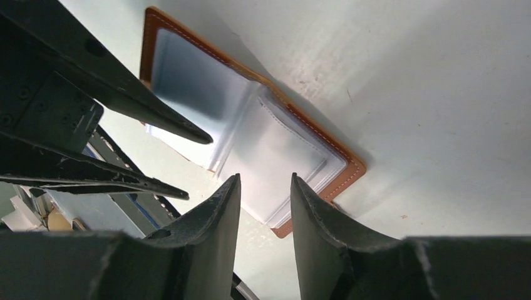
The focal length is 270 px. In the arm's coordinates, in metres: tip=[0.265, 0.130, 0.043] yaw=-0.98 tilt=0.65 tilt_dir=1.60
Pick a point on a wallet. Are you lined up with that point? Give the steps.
Wallet: at (272, 143)
Where the gripper would land if lowered vertically: (291, 155)
Error right in the image ~ -0.014 m
Error up in the image ~ 0.006 m
Image right, in the arm's axes = (cos(yaw), sin(yaw)) = (cos(-0.98), sin(-0.98)) = (0.557, -0.830)
Image up, in the arm's axes = (-sin(yaw), cos(yaw)) = (0.830, 0.557)
Move = error right * image right + error up * image up = -0.014 * (0.557, -0.830) + 0.006 * (0.830, 0.557) = (-0.003, 0.015) m
New position = tip + move = (0.265, 0.130) + (-0.003, 0.015) = (0.262, 0.145) m
Length of the move = sqrt((-0.003)**2 + 0.015**2) = 0.015 m
Lined up (within 0.02 m)? 0.015 < 0.02, so yes
